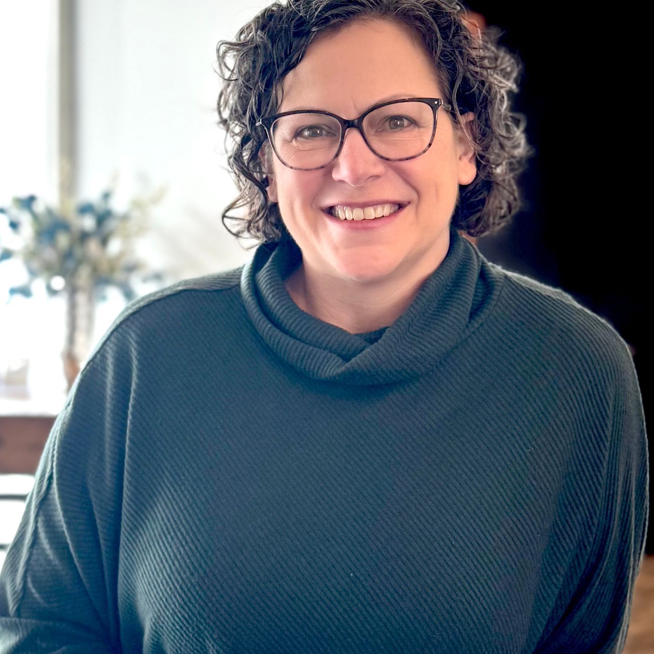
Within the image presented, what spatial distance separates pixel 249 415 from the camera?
109 centimetres

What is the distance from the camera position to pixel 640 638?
3.68 metres

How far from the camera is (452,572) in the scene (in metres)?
1.03

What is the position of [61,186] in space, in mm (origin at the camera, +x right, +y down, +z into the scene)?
(-905, -481, 3530)

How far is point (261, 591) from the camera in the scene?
1.03 metres

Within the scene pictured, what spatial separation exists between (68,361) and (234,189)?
2.48 feet

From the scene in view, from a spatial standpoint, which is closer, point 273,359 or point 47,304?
point 273,359

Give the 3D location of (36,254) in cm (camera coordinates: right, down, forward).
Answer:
(-91, -23, 325)

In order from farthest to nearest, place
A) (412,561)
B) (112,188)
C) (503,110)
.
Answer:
(112,188) → (503,110) → (412,561)

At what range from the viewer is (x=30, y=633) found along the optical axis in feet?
3.60

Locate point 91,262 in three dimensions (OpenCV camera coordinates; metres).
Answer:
(-0.74, -0.20, 3.26)

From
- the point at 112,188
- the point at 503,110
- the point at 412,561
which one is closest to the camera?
the point at 412,561

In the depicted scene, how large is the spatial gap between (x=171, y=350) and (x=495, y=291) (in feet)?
1.21

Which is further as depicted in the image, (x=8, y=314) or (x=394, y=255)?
(x=8, y=314)

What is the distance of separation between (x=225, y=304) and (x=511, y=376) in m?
0.33

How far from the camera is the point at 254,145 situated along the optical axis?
1.23 metres

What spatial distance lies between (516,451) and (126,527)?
42 centimetres

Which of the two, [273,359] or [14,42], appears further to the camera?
[14,42]

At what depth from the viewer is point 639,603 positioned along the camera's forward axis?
4.09 meters

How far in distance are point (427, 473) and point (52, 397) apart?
7.88ft

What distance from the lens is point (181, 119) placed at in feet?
11.1

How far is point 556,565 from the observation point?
3.53 feet

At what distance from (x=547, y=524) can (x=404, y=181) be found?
0.39 m
